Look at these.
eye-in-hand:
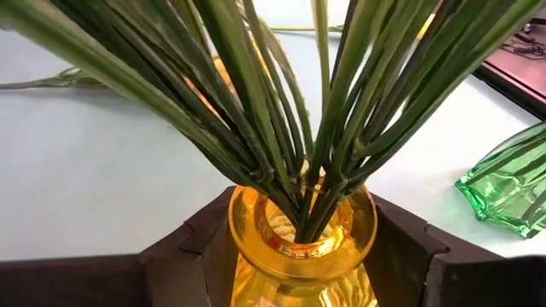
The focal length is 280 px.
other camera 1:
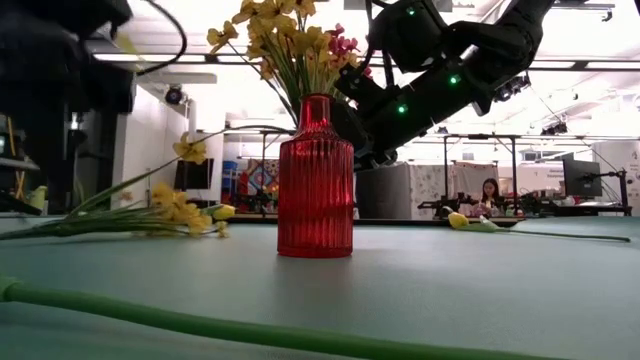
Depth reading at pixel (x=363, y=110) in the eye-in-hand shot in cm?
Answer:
6.4 centimeters
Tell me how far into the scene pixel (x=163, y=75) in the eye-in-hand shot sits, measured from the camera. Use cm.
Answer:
5.6 centimeters
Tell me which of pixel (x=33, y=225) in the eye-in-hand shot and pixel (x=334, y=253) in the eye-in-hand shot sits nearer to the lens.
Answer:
pixel (x=334, y=253) in the eye-in-hand shot
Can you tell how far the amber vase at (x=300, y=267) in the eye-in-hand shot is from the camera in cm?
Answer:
8.1 centimeters
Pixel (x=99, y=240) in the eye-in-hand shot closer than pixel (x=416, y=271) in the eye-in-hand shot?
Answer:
no
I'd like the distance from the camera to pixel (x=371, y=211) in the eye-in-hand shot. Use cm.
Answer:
8.8 centimeters
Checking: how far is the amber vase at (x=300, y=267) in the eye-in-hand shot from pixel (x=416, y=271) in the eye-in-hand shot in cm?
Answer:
3.1 centimeters
